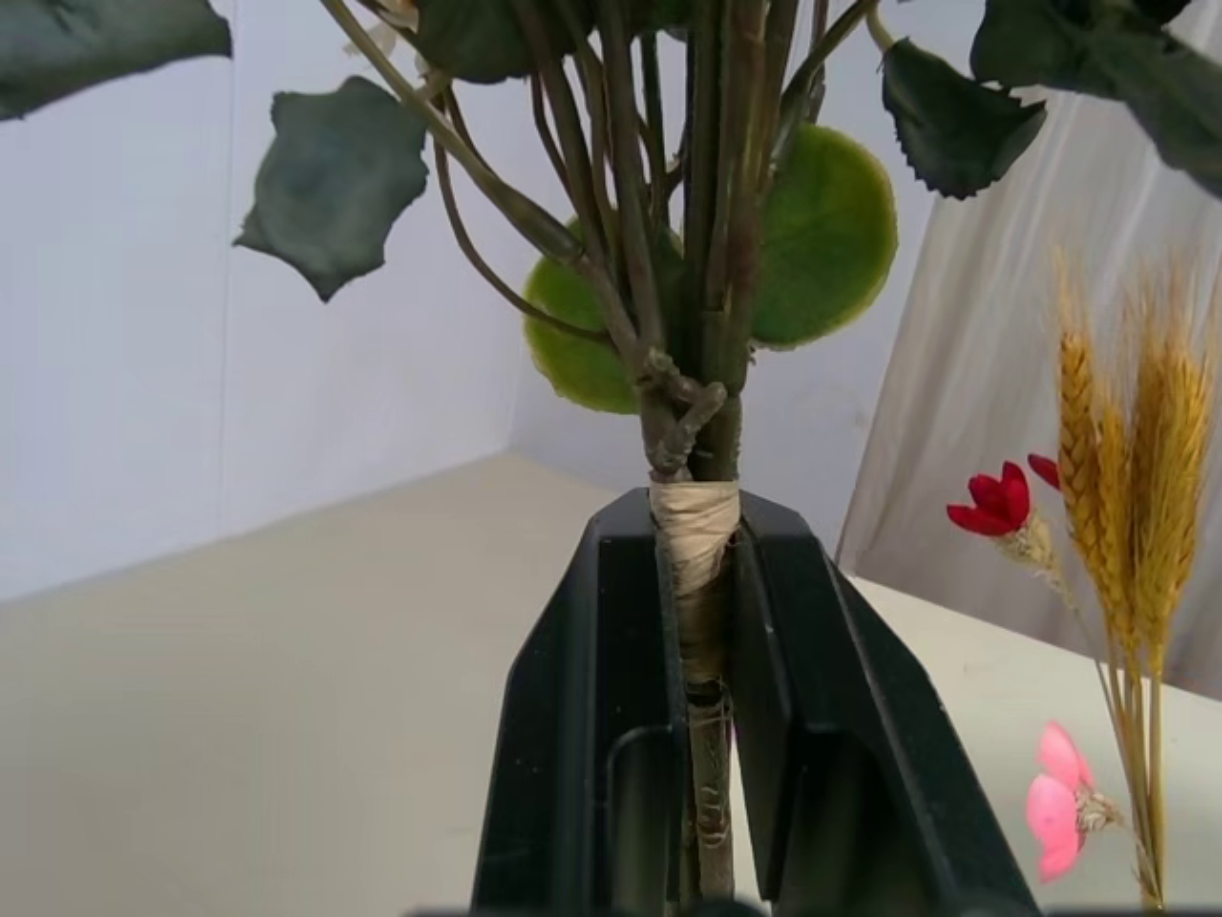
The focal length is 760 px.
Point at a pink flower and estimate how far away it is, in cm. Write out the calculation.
Pixel: (1062, 793)
Edge pixels: (1048, 727), (1078, 856)
Size in the image = √((1078 − 1048)² + (856 − 727)²) = 132 px
Physical size ≈ 3.8 cm
Distance from the camera = focal length × physical size / size in the image = 760 × 3.8 / 132 = 21.9 cm
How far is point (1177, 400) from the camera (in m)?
0.198
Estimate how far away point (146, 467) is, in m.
0.513
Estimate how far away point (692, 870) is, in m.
0.092
